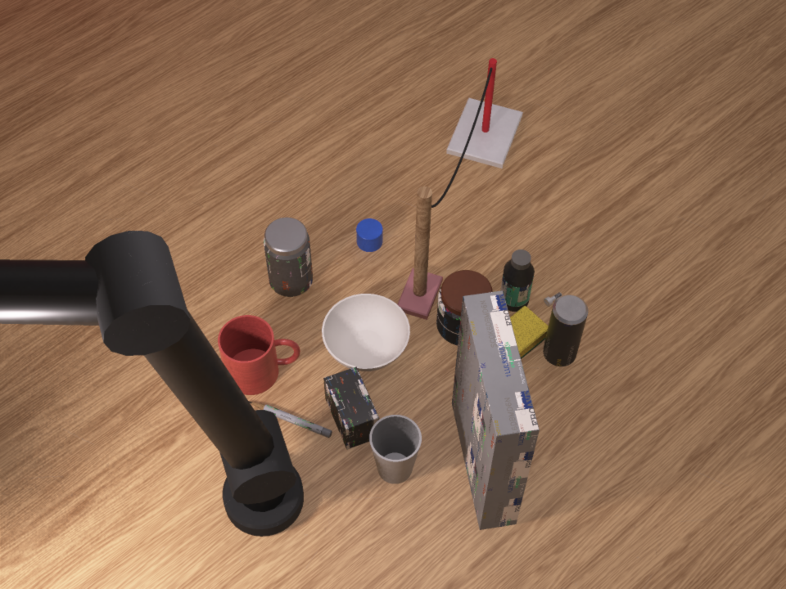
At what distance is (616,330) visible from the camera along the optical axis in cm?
189.3

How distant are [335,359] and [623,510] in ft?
1.59

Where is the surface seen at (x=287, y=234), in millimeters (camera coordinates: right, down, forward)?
(-163, -93, 1832)

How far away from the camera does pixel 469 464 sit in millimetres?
1717

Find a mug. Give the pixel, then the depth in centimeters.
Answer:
(249, 346), 185.8 centimeters

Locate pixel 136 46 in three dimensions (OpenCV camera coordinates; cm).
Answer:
(-48.3, -46.8, 222.9)

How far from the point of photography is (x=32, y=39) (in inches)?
88.03

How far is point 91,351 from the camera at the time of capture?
6.121 ft

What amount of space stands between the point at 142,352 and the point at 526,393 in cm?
50.4

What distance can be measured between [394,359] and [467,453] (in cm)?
18.8

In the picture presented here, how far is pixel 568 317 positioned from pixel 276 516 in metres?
0.51

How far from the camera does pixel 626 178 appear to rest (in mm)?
2063

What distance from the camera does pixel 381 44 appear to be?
223.6 cm

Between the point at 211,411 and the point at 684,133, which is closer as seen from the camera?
the point at 211,411

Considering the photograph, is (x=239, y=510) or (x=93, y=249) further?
(x=239, y=510)

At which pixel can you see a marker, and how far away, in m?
[295,420], 1.789 m

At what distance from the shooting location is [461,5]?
2295 millimetres

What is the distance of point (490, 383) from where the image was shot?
1.49 meters
